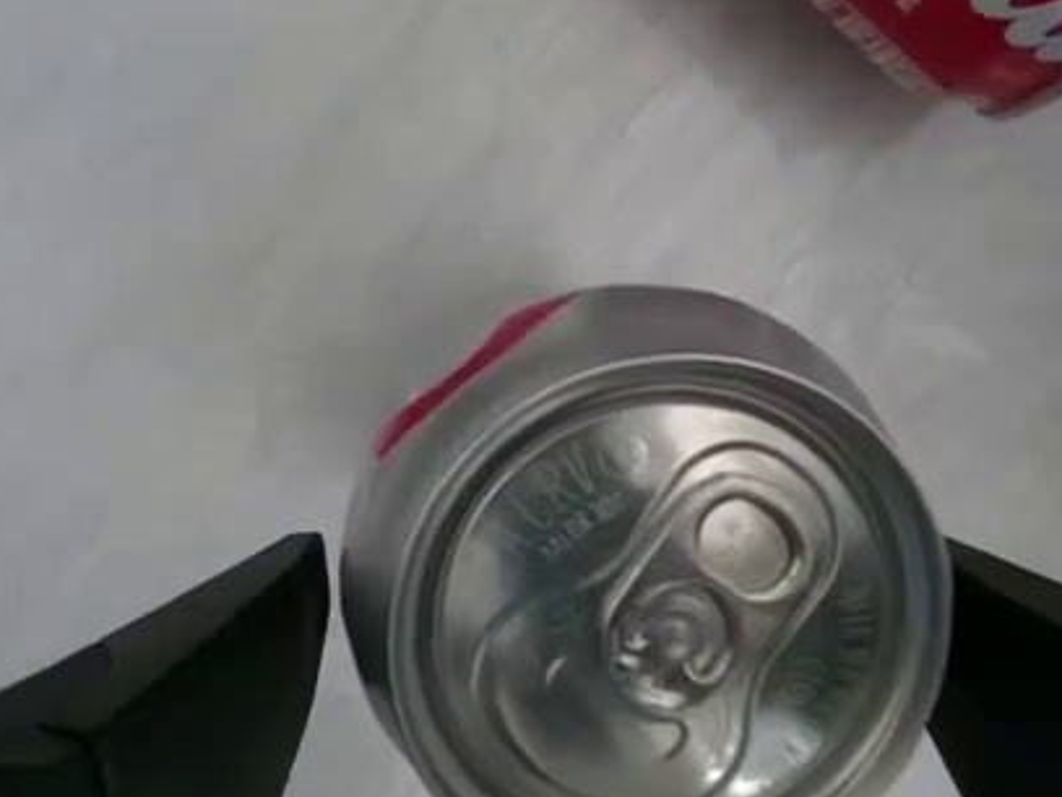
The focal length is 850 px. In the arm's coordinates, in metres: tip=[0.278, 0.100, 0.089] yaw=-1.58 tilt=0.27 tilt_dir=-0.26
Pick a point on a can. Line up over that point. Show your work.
Can: at (644, 558)
Going straight down, the gripper lands at: (602, 587)
Offset right in the image ~ -0.001 m
Offset up in the image ~ 0.010 m
Image right, in the arm's axes = (cos(yaw), sin(yaw)) = (cos(-1.58), sin(-1.58)) = (-0.009, -1.000)
Image up, in the arm's axes = (-sin(yaw), cos(yaw)) = (1.000, -0.009)
Move = offset right * image right + offset up * image up = -0.001 * (-0.009, -1.000) + 0.010 * (1.000, -0.009) = (0.010, 0.001) m
New position = tip + move = (0.278, 0.100) + (0.010, 0.001) = (0.288, 0.101) m
Distance to move = sqrt(0.010**2 + 0.001**2) = 0.010 m
Lined up before moving (within 0.02 m)? 0.010 < 0.02, so yes
